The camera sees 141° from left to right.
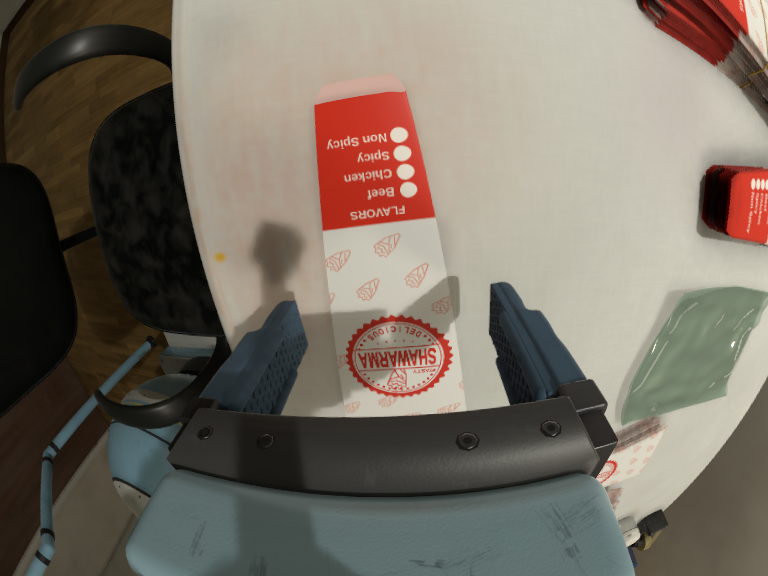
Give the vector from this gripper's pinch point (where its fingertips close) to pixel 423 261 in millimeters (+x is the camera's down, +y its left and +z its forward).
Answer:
(-30, -19, 32)

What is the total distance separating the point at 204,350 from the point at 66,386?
1.823 metres

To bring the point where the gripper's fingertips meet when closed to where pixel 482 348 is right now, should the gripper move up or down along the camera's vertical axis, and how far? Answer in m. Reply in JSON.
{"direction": "down", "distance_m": 0.029}

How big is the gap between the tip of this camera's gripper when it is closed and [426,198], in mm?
69

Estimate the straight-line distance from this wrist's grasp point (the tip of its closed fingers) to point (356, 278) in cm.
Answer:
4.9

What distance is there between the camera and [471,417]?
60 mm

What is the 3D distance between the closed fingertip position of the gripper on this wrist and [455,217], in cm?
6.9

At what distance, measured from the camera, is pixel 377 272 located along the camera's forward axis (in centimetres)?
18.9

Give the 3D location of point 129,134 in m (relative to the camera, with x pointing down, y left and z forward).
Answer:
(-0.279, 0.463, 0.383)

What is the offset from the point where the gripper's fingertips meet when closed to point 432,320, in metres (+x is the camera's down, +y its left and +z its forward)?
(0.007, -0.027, 0.049)

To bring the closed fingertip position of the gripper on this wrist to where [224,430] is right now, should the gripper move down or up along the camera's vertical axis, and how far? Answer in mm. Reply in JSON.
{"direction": "down", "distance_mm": 20}

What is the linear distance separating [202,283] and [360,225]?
17.97 inches

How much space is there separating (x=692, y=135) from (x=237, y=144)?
0.319 m

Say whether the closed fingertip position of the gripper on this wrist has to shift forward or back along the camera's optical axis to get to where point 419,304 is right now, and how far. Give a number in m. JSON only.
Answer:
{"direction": "forward", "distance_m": 0.044}

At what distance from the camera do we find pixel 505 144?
153 mm

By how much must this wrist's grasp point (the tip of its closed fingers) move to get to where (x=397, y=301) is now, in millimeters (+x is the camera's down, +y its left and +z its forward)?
(-6, -4, 44)

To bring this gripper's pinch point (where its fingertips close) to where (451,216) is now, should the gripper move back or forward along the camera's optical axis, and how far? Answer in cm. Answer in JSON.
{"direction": "forward", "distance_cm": 2.1}

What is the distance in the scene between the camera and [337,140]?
157 millimetres

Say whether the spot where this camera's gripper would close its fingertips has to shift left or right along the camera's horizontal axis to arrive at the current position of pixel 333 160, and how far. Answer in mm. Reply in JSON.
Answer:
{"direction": "left", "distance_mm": 33}

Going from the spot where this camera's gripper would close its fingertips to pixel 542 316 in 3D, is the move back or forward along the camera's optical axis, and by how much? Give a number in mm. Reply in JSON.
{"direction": "back", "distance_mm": 45}
